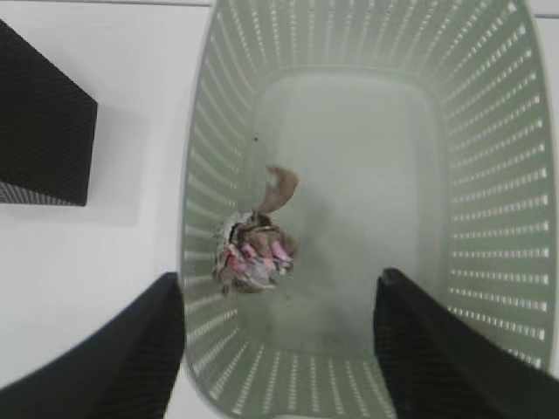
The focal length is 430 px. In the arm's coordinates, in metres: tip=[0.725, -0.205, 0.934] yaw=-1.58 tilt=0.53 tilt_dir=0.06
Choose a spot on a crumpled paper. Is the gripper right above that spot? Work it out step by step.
Crumpled paper: at (253, 254)
Where the gripper would land: (282, 258)
Error right in the picture ≈ -0.015 m
Error up in the picture ≈ 0.004 m
Picture right, in the arm's axes = (cos(yaw), sin(yaw)) = (cos(-1.58), sin(-1.58)) = (-0.009, -1.000)
Picture up, in the arm's axes = (-sin(yaw), cos(yaw)) = (1.000, -0.009)
Move = error right * picture right + error up * picture up = -0.015 * (-0.009, -1.000) + 0.004 * (1.000, -0.009) = (0.004, 0.015) m
New position = tip + move = (0.725, -0.205) + (0.004, 0.015) = (0.729, -0.190) m
Distance to move = sqrt(0.004^2 + 0.015^2) = 0.016 m
Lined up (within 0.02 m)? 0.016 < 0.02, so yes
